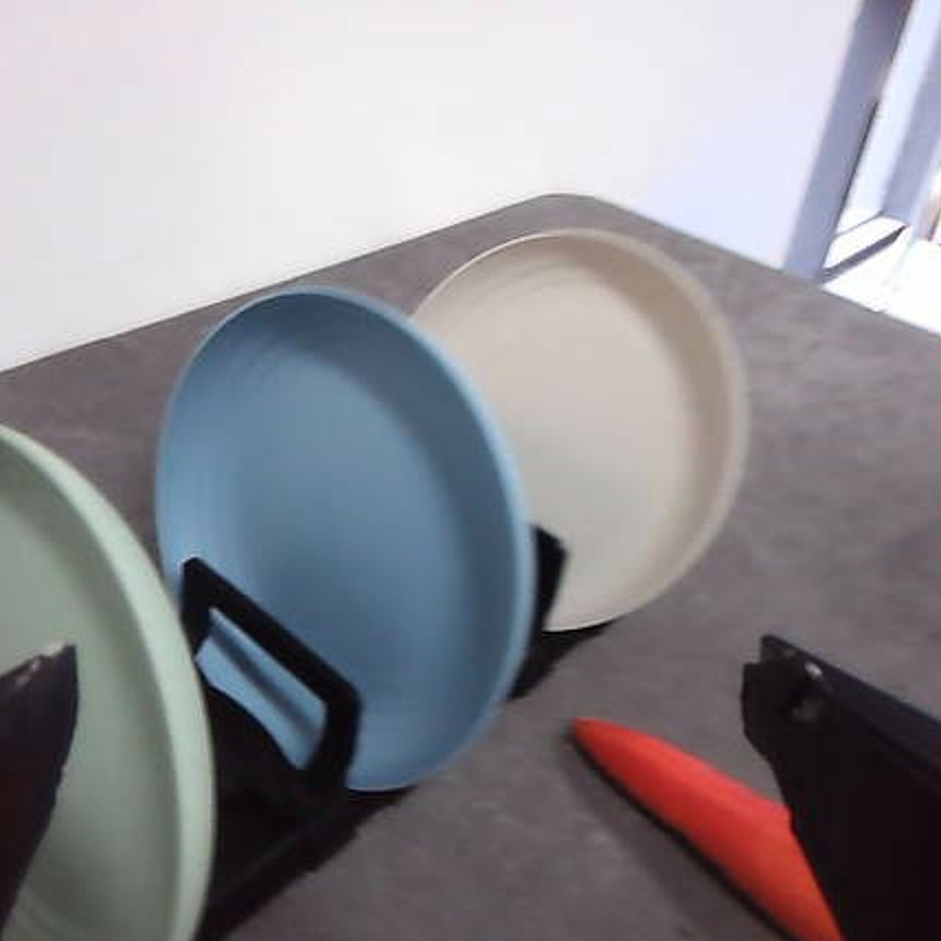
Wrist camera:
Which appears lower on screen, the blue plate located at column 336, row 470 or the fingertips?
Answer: The fingertips are lower in the camera image.
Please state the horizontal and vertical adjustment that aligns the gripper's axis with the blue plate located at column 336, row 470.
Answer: Move the gripper 3 cm to the left and 8 cm down.
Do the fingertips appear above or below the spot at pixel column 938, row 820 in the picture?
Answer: The fingertips appear above the spot at pixel column 938, row 820 in the picture.
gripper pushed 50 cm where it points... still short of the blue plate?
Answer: no
